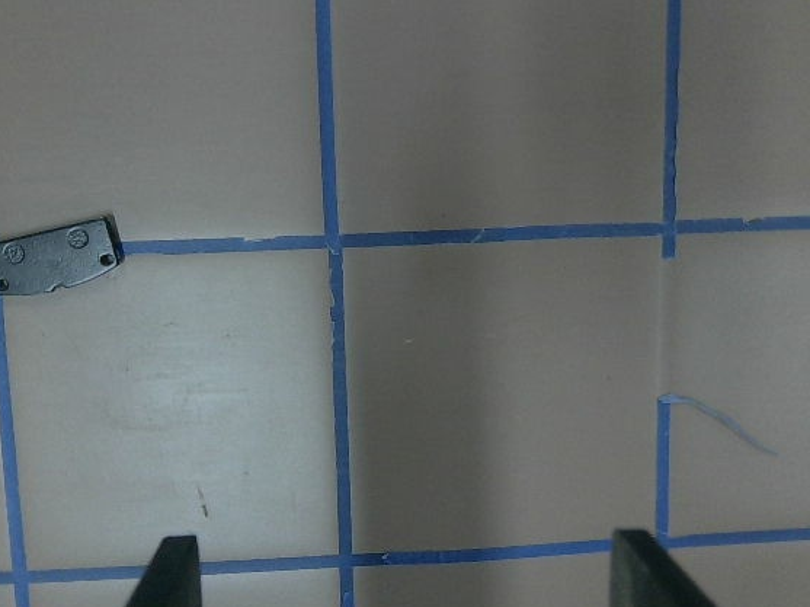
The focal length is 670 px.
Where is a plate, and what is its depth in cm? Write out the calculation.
Pixel: (51, 258)
Endpoints: (46, 230), (60, 287)
Span in the image = √((60 − 46)² + (287 − 230)²) = 59 px
Physical span ≈ 4.0 cm
Distance = focal length × physical span / span in the image = 670 × 4.0 / 59 = 45.4 cm
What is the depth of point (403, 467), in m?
0.500
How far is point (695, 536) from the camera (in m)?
0.516
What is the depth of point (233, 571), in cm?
50.5
